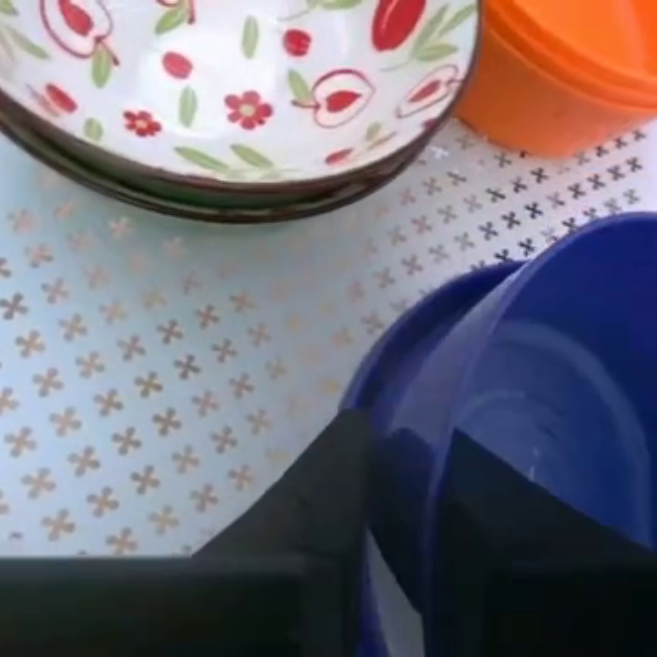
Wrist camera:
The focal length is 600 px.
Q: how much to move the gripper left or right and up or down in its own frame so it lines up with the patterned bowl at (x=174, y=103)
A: The in-plane displacement from the gripper axis to the patterned bowl at (x=174, y=103) amounts to 0.058 m to the left and 0.058 m up.
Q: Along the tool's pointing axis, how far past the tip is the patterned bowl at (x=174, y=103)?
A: That'd be 0.092 m.
